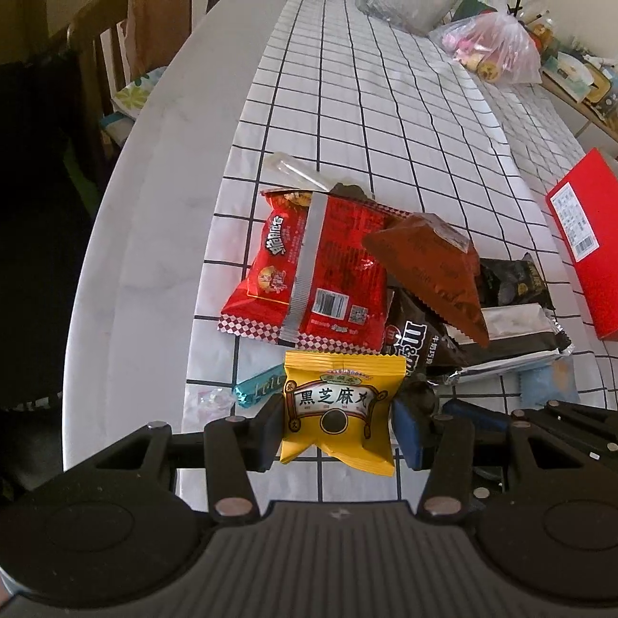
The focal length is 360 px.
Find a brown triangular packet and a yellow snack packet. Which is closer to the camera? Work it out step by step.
Brown triangular packet: at (438, 265), depth: about 19.0 cm
Yellow snack packet: at (337, 413), depth: about 14.1 cm
Depths: 14.1 < 19.0
Closer to the camera: yellow snack packet
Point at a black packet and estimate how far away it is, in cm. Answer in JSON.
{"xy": [518, 281], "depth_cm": 25.5}
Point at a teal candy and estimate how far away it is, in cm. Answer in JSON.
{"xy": [257, 385], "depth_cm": 17.7}
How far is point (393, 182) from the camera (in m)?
0.30
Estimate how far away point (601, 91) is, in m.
0.81
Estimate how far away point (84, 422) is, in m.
0.15
